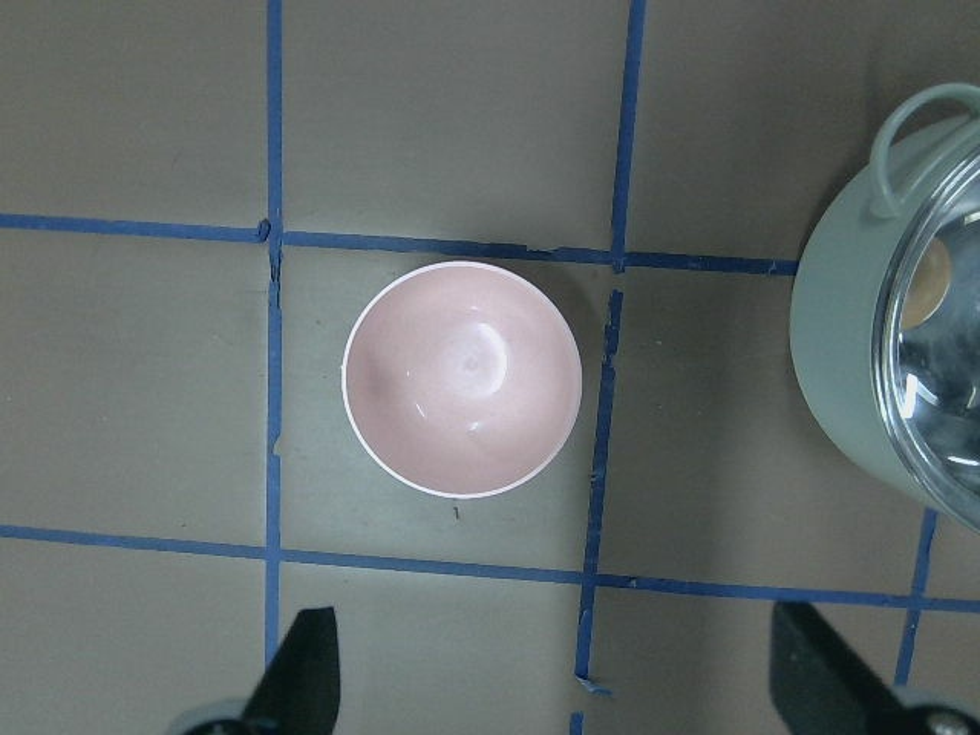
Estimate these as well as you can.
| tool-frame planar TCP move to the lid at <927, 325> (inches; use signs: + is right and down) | 10, -2 |
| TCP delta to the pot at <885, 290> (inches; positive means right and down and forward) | 7, -3, 8 |
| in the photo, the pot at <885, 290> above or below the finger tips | above |
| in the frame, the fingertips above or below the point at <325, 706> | above |
